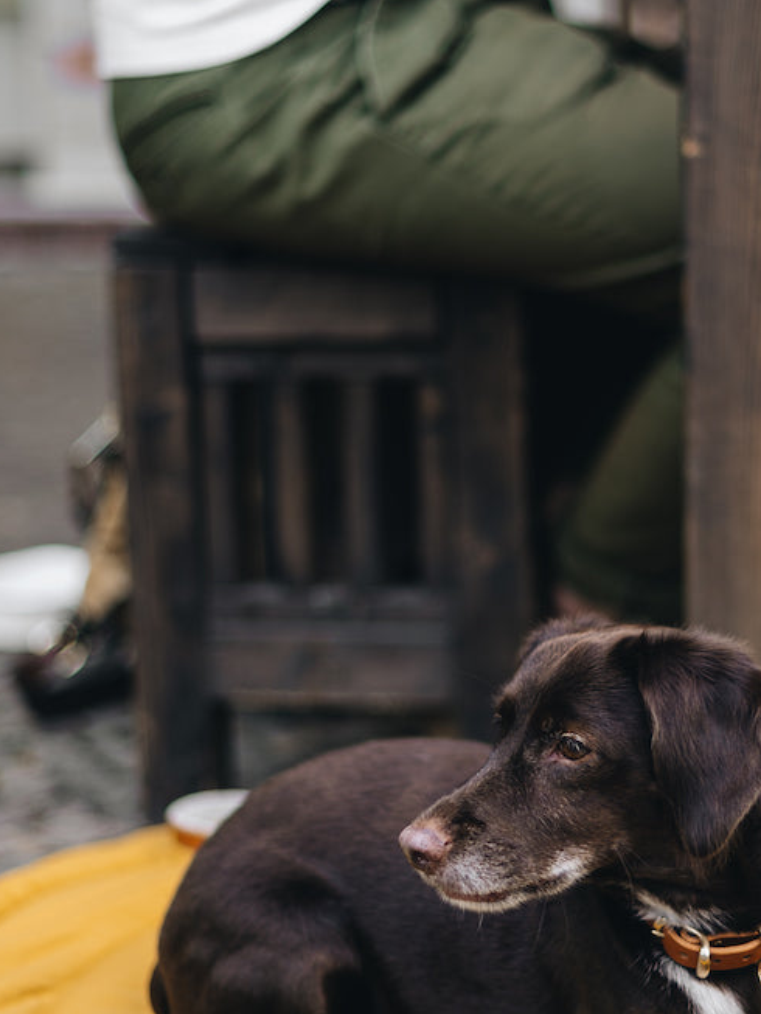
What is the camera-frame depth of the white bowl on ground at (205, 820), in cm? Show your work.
Edges: (187, 844), (244, 789)
Real size across the line of sight ≈ 10.6 cm
Apparent size = √((244 − 187)² + (844 − 789)²) = 79 px
Focal length ≈ 2060 px
Distance = focal length × real size ÷ apparent size = 2060 × 10.6 ÷ 79 = 276.4 cm
